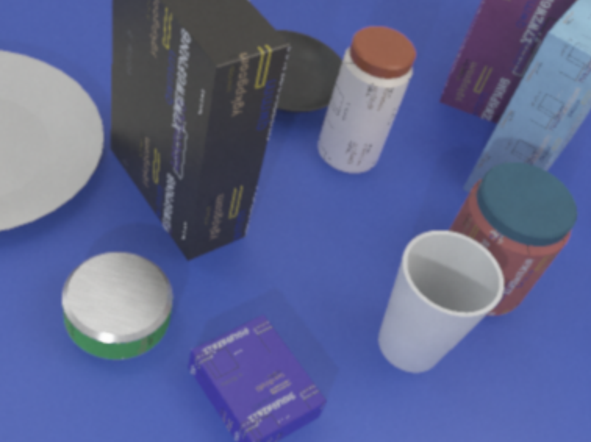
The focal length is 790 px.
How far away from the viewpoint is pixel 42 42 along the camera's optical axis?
825mm

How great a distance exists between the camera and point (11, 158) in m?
0.71

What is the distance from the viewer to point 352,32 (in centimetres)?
93.7

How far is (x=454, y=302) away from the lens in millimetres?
656

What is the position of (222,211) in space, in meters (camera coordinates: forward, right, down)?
(0.659, -0.061, -0.008)

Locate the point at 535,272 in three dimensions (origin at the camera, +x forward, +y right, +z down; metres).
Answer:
(0.661, 0.197, 0.043)

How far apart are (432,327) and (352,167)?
0.23 metres

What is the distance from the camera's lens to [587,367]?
69.8cm

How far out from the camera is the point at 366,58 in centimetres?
68.8

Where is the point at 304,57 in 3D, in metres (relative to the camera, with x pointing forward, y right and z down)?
(0.876, 0.009, -0.180)

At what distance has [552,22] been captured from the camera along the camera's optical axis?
0.78 metres

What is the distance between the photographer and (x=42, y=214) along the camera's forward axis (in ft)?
2.18

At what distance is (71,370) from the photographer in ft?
1.97
